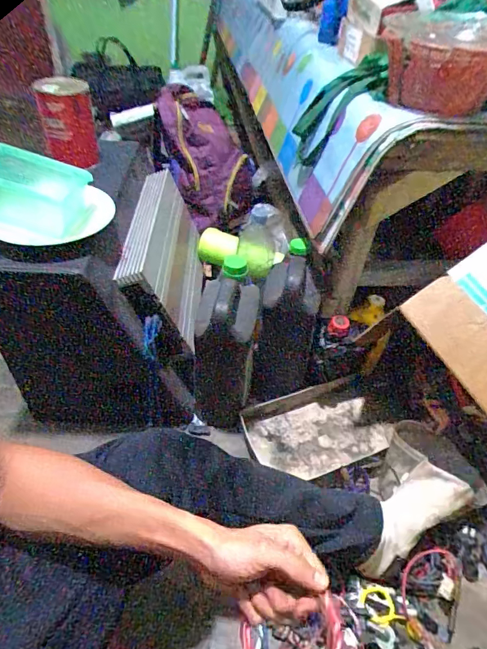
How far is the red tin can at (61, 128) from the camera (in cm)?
84.2
